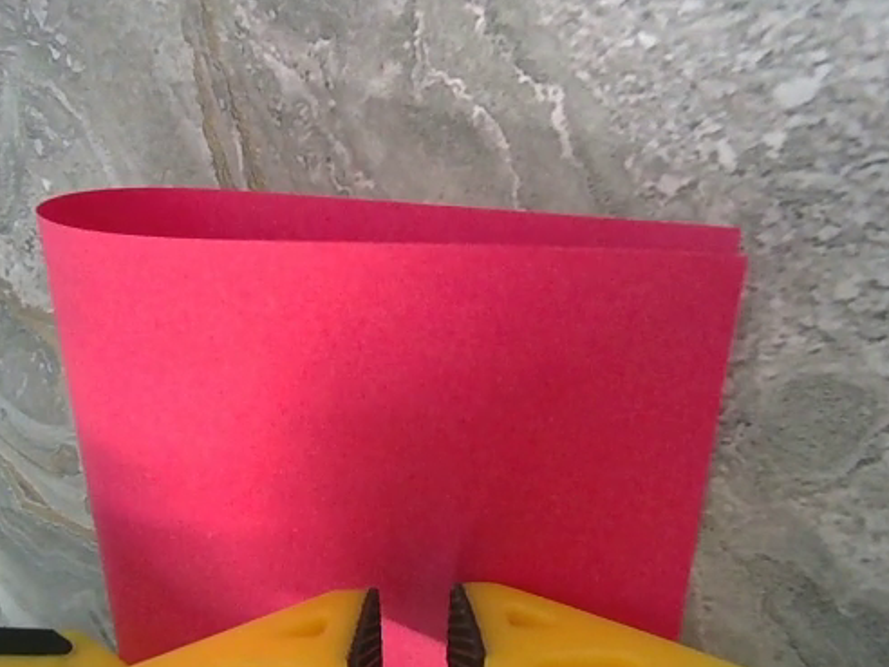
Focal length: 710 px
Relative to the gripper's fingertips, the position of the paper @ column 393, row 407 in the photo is higher.
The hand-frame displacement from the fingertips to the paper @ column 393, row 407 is 0.1 in left, 1.2 in up and 0.1 in forward.
